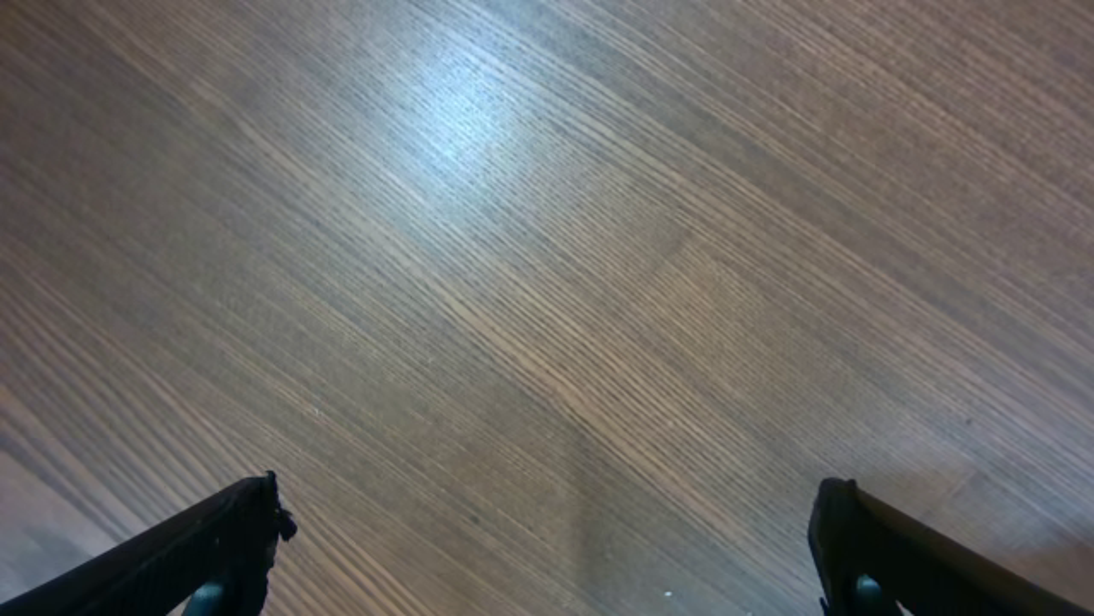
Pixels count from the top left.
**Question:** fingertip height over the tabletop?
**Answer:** 16.5 centimetres.

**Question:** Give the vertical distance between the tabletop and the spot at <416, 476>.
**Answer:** 0.0 centimetres.

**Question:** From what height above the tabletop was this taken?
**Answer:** 25.7 centimetres.

